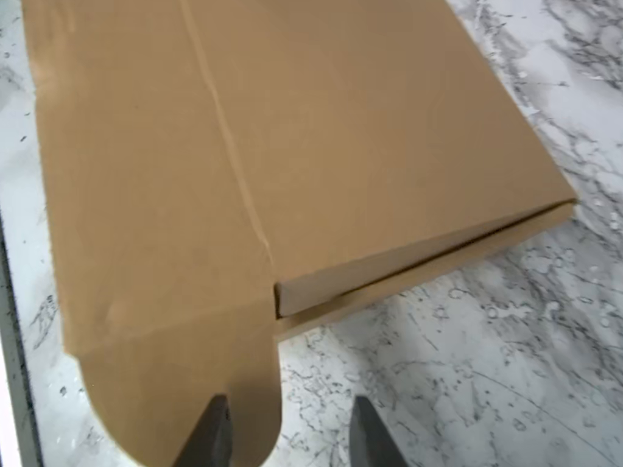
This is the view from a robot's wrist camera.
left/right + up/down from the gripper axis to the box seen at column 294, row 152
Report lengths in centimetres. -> Move 0.2 centimetres to the right and 3.8 centimetres up.
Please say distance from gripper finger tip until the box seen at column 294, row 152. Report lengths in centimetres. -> About 6.9 centimetres straight-line.
